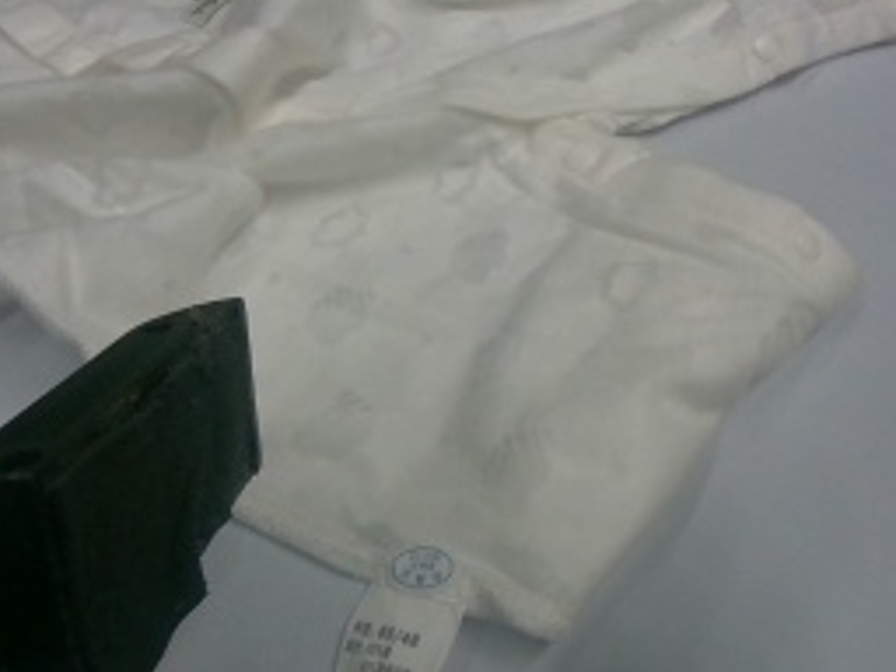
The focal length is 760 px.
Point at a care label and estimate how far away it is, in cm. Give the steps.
Location: (386, 642)
Edges: (352, 617), (444, 660)
Apparent size = √((444 − 352)² + (660 − 617)²) = 102 px
Actual size ≈ 2.0 cm
Distance from the camera = focal length × actual size / apparent size = 760 × 2.0 / 102 = 14.9 cm
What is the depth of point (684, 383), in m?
0.190
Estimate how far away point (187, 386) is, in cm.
7.4
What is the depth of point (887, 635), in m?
0.154
